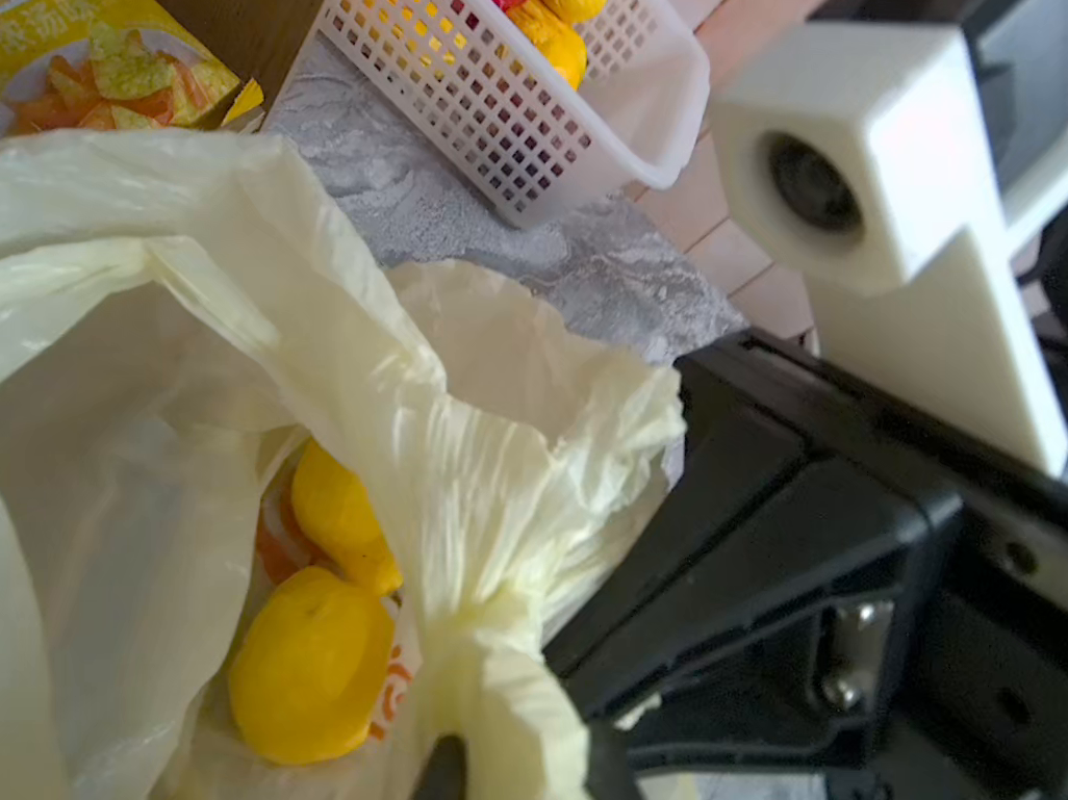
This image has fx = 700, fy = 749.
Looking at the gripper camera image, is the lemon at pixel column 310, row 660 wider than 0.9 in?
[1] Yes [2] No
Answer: 1
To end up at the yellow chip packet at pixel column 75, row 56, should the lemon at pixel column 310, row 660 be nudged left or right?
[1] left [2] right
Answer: 1
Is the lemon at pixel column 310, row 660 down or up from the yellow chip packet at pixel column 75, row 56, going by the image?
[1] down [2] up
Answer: 1
